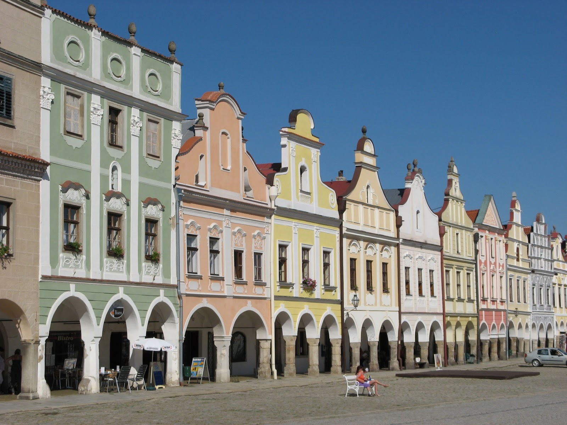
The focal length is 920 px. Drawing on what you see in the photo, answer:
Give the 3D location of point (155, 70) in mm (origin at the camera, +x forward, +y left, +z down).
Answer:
(35406, 4908, -5453)

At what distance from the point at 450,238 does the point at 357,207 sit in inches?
556

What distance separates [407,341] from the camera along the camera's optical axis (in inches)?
2132

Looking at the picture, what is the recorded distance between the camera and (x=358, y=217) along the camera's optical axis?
5012 centimetres

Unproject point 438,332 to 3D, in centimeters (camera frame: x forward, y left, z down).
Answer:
(5878, -987, 763)

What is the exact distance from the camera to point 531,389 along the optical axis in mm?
36094

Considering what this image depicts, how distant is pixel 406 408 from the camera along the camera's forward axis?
89.9 ft

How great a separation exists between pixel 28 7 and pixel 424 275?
113 ft

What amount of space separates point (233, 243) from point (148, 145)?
22.3 ft

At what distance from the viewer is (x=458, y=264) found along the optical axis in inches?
2483

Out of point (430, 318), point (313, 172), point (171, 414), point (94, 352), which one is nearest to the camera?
point (171, 414)

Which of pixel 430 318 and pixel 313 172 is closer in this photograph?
pixel 313 172

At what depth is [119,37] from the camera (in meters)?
33.3

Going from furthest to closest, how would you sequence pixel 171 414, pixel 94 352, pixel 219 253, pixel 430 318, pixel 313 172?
pixel 430 318, pixel 313 172, pixel 219 253, pixel 94 352, pixel 171 414

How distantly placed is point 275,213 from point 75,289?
45.9ft

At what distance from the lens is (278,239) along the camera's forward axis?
4306 centimetres

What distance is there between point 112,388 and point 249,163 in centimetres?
1326

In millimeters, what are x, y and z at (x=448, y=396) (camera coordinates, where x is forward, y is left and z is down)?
(32031, -5746, 6398)

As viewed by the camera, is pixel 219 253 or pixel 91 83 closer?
pixel 91 83

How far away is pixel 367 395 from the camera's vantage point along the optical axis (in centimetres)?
3294

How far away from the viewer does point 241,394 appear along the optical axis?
33062 mm

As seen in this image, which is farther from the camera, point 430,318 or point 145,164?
point 430,318

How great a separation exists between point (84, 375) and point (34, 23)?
38.6ft
